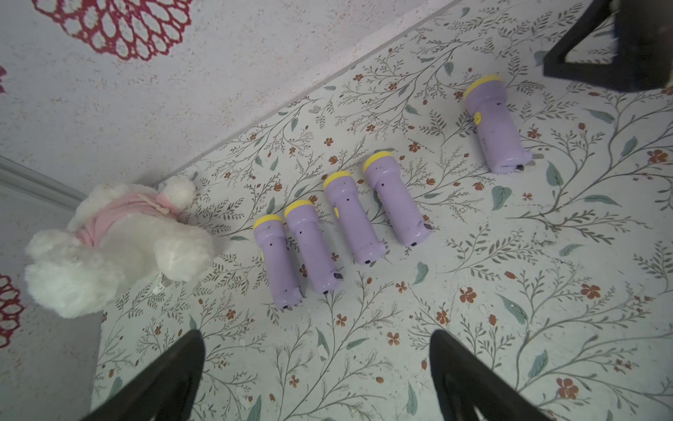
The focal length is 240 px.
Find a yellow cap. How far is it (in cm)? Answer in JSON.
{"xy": [382, 154], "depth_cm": 31.2}
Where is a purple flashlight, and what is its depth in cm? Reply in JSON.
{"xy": [368, 249], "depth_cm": 28.0}
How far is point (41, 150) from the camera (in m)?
0.45
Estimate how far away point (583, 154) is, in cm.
27.0
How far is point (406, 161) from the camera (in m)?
0.34
